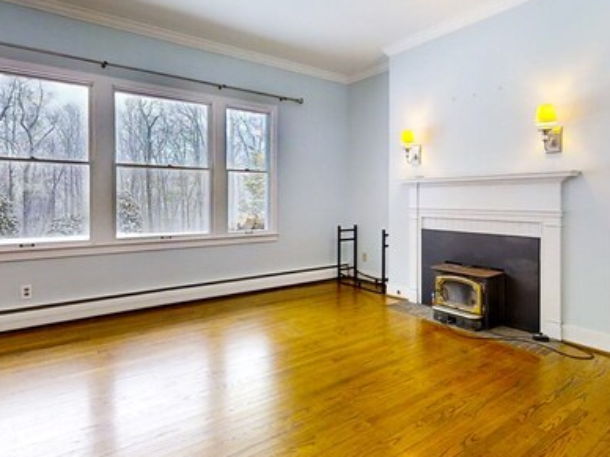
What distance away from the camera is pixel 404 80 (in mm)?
4376

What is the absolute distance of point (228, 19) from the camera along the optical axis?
387 centimetres

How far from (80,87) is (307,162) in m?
2.72

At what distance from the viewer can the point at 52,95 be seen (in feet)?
12.0

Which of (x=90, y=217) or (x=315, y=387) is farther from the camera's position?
(x=90, y=217)

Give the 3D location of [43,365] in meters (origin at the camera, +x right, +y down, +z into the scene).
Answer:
(-1.81, 0.94, 2.84)

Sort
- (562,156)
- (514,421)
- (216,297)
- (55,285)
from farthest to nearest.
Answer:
(216,297), (55,285), (562,156), (514,421)

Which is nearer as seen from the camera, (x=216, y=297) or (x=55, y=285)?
(x=55, y=285)

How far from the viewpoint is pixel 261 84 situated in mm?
4879

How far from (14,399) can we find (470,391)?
104 inches

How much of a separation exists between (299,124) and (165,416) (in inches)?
155

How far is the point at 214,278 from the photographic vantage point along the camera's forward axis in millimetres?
4672

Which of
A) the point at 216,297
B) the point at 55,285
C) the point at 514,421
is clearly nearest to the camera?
the point at 514,421

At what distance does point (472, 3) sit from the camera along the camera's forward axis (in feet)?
11.5

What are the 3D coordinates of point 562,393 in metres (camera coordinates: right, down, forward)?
(1.53, 0.97, 2.39)

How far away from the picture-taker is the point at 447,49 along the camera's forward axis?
3.93 meters

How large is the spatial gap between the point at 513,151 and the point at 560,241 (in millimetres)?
857

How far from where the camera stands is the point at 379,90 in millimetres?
5184

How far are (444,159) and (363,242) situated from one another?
6.06ft

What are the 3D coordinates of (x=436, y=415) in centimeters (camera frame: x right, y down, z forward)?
(70, 99, 216)

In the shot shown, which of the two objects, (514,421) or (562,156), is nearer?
(514,421)

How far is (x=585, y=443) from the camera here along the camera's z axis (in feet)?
6.26

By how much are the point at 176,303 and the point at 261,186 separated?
172 centimetres
